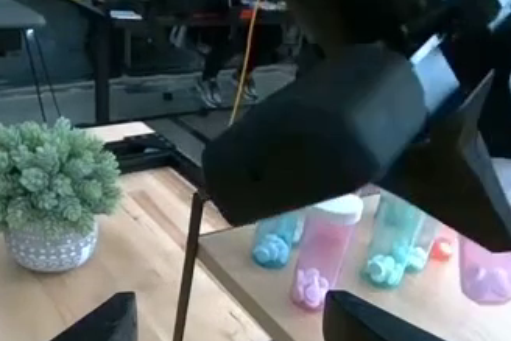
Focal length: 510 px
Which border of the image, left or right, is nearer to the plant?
Left
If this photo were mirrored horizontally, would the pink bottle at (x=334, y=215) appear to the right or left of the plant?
Left
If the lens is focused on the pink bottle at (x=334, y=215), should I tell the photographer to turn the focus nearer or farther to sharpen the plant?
Farther
